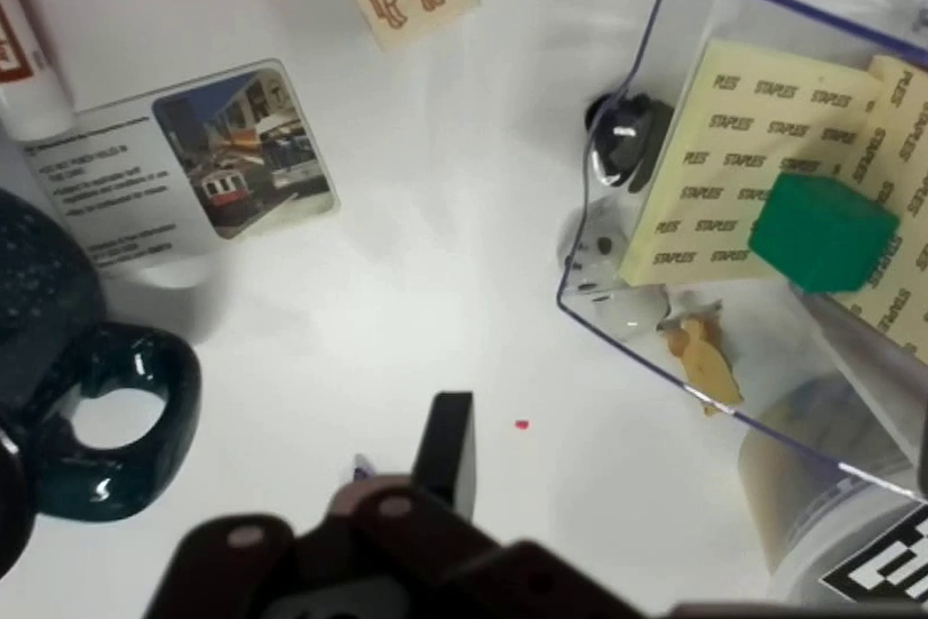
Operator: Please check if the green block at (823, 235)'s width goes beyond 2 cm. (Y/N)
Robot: Y
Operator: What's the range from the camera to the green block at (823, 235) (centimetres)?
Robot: 27.0 cm
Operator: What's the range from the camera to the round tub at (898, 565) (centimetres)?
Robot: 32.5 cm
